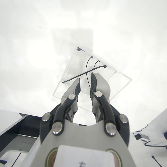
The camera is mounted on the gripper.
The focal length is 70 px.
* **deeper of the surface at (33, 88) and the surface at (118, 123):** The surface at (33, 88).
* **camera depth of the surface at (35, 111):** 21.8cm.
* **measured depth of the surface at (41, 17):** 10.0cm.
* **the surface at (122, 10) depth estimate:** 9.1cm.
